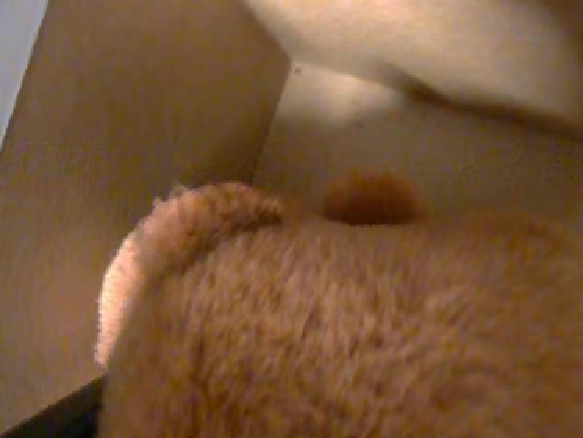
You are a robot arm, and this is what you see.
- hand-cam up/down offset from the gripper's centerline to the brown plush toy near (349, 360): 3.2 cm up
